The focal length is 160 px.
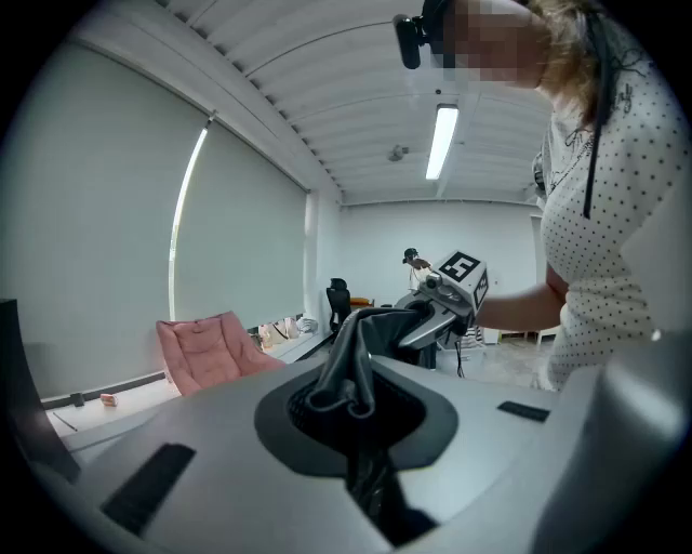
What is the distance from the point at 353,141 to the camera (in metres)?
1.788

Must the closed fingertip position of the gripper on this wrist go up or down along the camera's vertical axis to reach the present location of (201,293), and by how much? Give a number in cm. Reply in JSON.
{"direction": "down", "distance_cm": 9.0}

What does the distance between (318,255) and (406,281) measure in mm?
1666

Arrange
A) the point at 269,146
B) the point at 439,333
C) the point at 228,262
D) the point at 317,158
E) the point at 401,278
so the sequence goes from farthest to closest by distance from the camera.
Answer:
the point at 401,278 → the point at 317,158 → the point at 269,146 → the point at 228,262 → the point at 439,333

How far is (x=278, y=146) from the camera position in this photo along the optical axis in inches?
62.12

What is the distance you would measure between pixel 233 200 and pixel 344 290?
1763mm

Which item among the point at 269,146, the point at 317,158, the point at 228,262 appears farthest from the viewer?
the point at 317,158

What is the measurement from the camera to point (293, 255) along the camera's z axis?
227.9cm

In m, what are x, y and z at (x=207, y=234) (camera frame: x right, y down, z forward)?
(-1.210, -0.360, 1.110)

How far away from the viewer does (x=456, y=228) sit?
2.696 m

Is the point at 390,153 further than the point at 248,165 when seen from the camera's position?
Yes

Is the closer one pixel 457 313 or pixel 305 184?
pixel 457 313

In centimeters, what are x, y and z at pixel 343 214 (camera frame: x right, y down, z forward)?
(-12.6, -134.9, 342.9)

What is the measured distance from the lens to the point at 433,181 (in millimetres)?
2488

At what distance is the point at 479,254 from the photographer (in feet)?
8.346

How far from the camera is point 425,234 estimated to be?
9.464 ft

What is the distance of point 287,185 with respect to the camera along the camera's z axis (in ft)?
6.751

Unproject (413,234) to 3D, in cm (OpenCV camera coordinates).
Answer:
(123.6, -81.1, 295.7)

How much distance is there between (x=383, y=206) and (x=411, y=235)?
84.5 cm

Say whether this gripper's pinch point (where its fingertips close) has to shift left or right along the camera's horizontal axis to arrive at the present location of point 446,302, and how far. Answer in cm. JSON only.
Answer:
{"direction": "right", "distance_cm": 15.4}

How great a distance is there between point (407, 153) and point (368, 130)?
55.2 cm

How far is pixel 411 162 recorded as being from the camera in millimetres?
2106

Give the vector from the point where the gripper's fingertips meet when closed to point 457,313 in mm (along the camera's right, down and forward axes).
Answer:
(165, 5, 118)

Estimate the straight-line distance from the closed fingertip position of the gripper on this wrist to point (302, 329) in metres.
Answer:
2.295

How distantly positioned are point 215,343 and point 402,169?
3226mm

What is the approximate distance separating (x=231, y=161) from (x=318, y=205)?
1.467 m

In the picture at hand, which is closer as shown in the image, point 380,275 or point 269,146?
point 269,146
